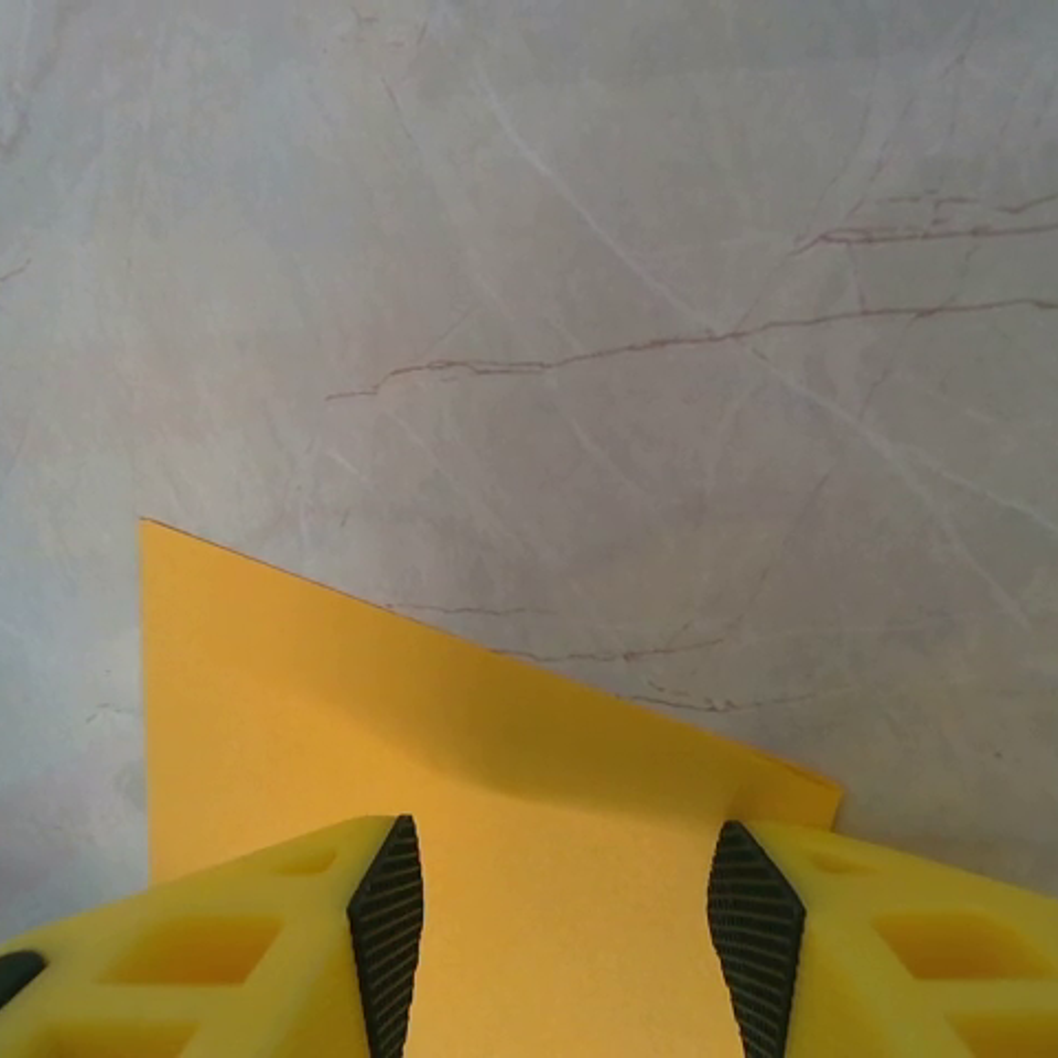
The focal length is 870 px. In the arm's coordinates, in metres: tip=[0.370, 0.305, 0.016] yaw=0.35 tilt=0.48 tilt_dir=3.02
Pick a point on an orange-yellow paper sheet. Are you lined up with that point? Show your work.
Orange-yellow paper sheet: pixel (303, 710)
Going straight down, the gripper lands at: (597, 827)
Offset right in the image: about -0.041 m
Offset up in the image: about 0.007 m
Image right, in the arm's axes = (cos(yaw), sin(yaw)) = (cos(0.35), sin(0.35)) = (0.939, 0.343)
Image up, in the arm's axes = (-sin(yaw), cos(yaw)) = (-0.343, 0.939)
Move = offset right * image right + offset up * image up = -0.041 * (0.939, 0.343) + 0.007 * (-0.343, 0.939) = (-0.041, -0.007) m
Goal = tip + move = (0.370, 0.305) + (-0.041, -0.007) = (0.329, 0.298) m
Length of the move = sqrt((-0.041)^2 + (-0.007)^2) = 0.042 m
Lined up (within 0.02 m)? 0.042 >= 0.02, so no
